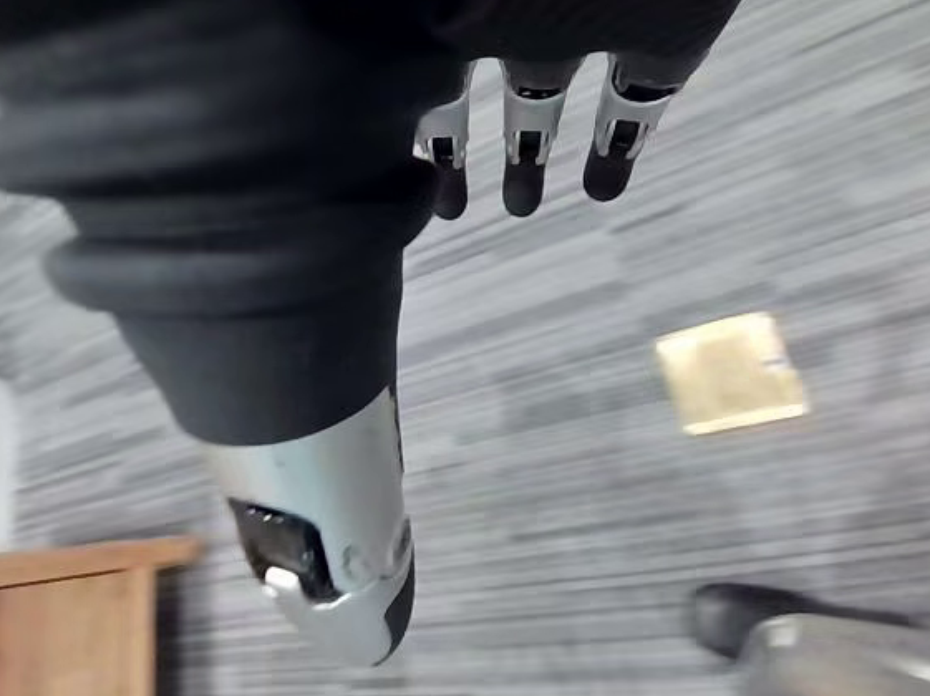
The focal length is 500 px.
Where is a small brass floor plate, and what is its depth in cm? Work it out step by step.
Pixel: (731, 372)
Endpoints: (716, 322), (744, 427)
Size in pixels = √((744 - 716)² + (427 - 322)²) = 109 px
Actual size ≈ 11.3 cm
Distance from the camera = focal length · actual size / size in pixels = 500 · 11.3 / 109 = 51.8 cm
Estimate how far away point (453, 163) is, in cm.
15.9
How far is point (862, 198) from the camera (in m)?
0.509
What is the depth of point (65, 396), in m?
1.220
